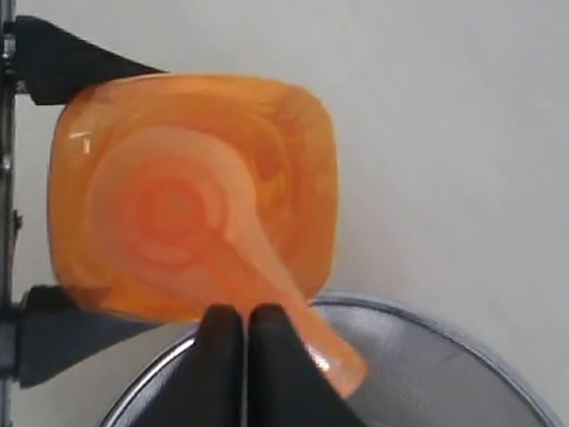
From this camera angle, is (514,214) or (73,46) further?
(514,214)

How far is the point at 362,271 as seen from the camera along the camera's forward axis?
0.392m

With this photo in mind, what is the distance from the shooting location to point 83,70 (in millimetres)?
224

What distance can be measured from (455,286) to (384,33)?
0.174m

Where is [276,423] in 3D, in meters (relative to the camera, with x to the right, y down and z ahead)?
(-0.001, 0.024, 0.082)

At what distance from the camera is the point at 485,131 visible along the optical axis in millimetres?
424

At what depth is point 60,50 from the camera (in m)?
0.223

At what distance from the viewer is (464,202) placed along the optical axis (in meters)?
0.406

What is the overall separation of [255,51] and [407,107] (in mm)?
106

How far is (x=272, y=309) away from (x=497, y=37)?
0.385 meters

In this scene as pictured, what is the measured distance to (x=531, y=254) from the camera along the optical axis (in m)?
0.392

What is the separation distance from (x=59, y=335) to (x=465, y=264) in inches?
9.53

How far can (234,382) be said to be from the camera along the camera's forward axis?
9.2 cm

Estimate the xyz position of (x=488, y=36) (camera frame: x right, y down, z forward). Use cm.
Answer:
(13.1, -11.4, 45.2)

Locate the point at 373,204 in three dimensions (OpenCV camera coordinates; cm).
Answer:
(5.1, -0.6, 40.8)

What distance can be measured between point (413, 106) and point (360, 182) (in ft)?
0.207

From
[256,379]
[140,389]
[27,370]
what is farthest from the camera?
[140,389]

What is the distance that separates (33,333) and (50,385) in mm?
173

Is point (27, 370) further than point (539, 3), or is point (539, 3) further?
point (539, 3)

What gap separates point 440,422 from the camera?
0.988 ft

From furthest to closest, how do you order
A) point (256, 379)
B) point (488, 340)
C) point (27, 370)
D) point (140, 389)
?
point (488, 340) → point (140, 389) → point (27, 370) → point (256, 379)

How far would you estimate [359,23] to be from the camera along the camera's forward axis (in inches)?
18.18
